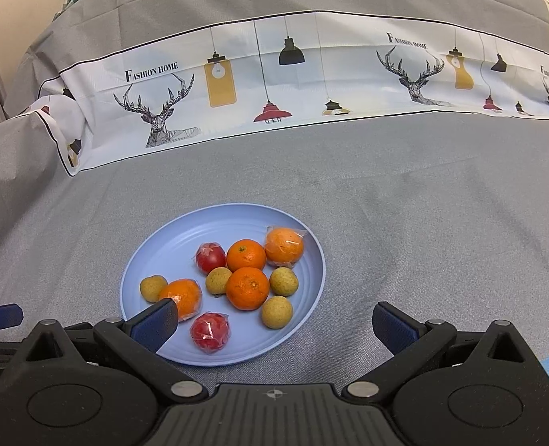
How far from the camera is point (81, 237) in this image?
0.374 meters

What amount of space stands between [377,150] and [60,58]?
2.499 feet

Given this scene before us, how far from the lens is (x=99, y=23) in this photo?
520 mm

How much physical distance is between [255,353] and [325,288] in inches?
3.78

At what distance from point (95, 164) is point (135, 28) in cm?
33.9

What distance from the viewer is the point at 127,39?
551 millimetres

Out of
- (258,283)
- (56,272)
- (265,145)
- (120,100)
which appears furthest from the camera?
(120,100)

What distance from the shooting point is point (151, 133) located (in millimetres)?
624

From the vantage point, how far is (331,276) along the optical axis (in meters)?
0.278

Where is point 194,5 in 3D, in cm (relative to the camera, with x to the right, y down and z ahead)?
(-18.3, -49.8, 53.6)

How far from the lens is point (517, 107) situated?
0.636 meters

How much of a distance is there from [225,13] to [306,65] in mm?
224

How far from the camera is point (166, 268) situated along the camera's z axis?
0.308m

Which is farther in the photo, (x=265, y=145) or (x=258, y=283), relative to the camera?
(x=265, y=145)

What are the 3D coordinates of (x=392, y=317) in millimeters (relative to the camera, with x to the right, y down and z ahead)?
(47, 37, 109)

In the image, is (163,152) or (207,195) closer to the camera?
(207,195)

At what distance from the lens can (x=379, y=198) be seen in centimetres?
36.6

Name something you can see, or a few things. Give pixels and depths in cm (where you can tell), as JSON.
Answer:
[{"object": "light blue plate", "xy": [167, 244], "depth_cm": 32.8}, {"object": "white printed band", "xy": [299, 80]}]
